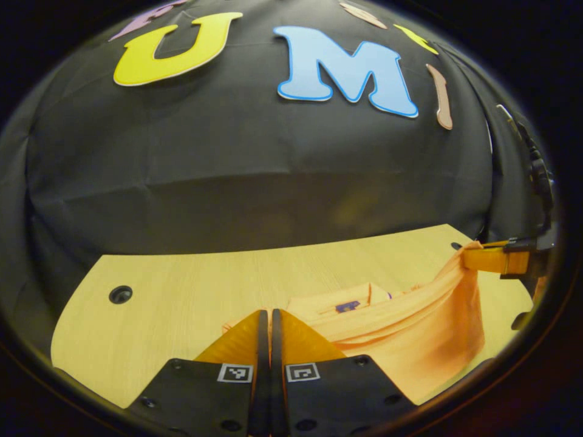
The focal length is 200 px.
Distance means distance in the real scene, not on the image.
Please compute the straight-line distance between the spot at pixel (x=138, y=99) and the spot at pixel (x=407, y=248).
77.0 centimetres

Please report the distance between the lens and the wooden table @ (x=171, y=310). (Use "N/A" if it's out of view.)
24.2 centimetres

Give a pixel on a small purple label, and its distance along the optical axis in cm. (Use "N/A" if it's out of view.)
(x=347, y=306), 27.2 centimetres

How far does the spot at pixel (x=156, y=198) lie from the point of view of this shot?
34.2 centimetres

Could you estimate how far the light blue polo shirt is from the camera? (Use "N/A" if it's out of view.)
N/A

